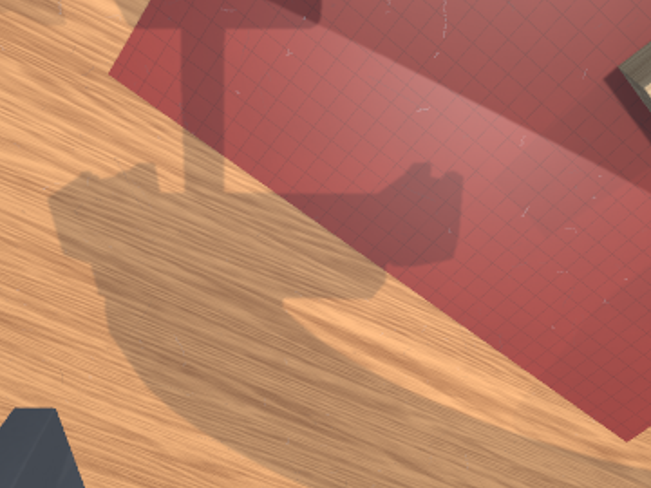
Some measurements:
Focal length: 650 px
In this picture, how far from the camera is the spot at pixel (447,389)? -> about 0.334m
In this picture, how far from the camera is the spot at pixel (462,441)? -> about 0.351m
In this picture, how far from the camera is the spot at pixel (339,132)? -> about 0.271m
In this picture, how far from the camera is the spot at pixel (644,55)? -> about 0.239m
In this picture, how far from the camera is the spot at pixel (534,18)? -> about 0.243m
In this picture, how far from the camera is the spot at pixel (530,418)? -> about 0.339m
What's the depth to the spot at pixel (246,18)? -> about 0.252m
